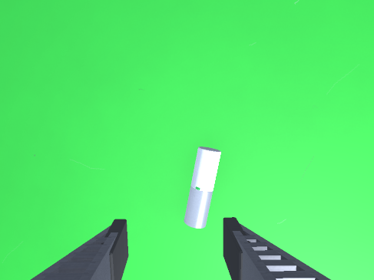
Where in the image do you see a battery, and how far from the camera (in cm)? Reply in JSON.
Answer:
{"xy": [202, 186], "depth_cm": 15.1}

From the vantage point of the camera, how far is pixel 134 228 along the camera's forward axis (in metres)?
0.17

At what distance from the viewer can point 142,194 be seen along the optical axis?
0.17 m

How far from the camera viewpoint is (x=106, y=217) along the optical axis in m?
0.17

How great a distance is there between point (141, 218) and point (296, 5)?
0.16 meters

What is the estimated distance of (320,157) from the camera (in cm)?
16.6

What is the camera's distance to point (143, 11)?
152 mm

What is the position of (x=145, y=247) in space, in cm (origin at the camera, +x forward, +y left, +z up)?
(16.9, 3.0, -7.6)

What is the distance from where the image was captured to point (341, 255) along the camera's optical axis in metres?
0.17

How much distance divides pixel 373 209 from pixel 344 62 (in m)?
0.10

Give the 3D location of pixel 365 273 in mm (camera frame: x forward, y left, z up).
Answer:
(176, -119, -90)

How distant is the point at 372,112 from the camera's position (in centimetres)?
16.3

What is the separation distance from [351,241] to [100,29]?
0.699 feet

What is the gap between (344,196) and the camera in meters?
0.17
